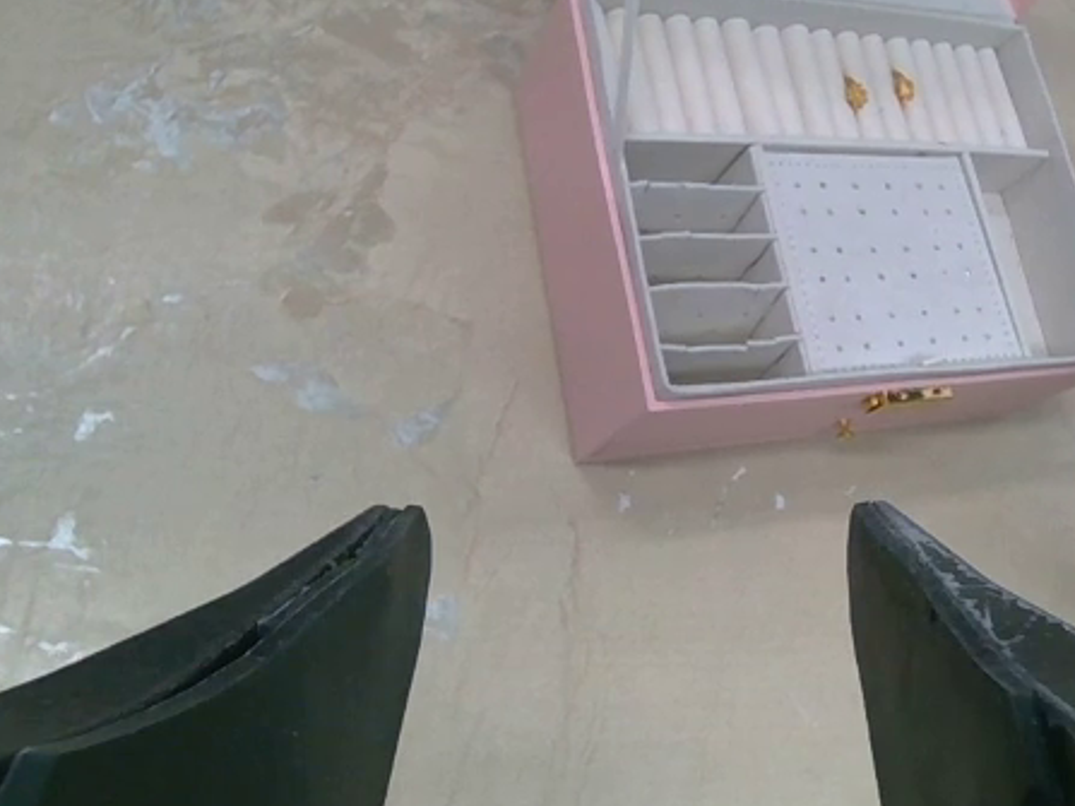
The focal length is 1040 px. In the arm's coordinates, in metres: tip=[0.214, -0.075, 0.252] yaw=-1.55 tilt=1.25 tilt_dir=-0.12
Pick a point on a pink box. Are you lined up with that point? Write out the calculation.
Pink box: at (818, 244)
Spot straight below the gripper: (376, 672)
Gap right in the picture ≈ 0.137 m
Gap up in the picture ≈ 0.158 m
Picture right, in the arm's axes = (cos(yaw), sin(yaw)) = (cos(-1.55), sin(-1.55)) = (0.021, -1.000)
Picture up, in the arm's axes = (-sin(yaw), cos(yaw)) = (1.000, 0.021)
Move = gap right · picture right + gap up · picture up = 0.137 · (0.021, -1.000) + 0.158 · (1.000, 0.021) = (0.161, -0.134) m
Goal = tip + move = (0.214, -0.075) + (0.161, -0.134) = (0.375, -0.209) m
Length of the move = √(0.161² + (-0.134)²) = 0.209 m
Lined up (within 0.02 m)? 0.209 ≥ 0.02, so no
